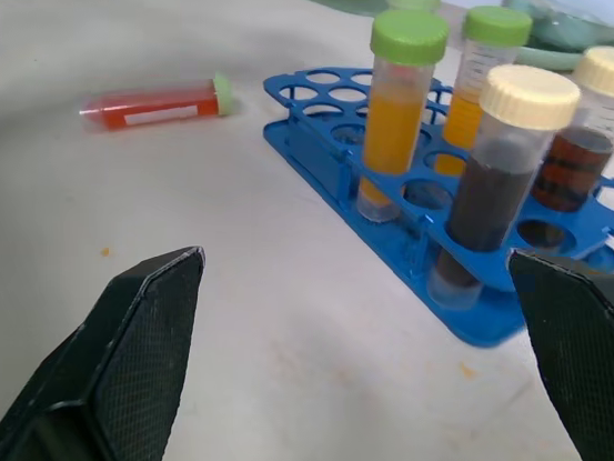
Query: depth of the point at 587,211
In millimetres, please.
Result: 224 mm
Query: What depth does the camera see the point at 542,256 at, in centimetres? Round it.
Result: 9 cm
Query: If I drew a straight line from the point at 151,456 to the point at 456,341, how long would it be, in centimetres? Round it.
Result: 18 cm
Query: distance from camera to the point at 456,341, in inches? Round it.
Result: 8 in
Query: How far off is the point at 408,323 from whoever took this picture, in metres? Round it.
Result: 0.22 m
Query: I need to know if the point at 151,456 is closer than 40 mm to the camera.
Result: no
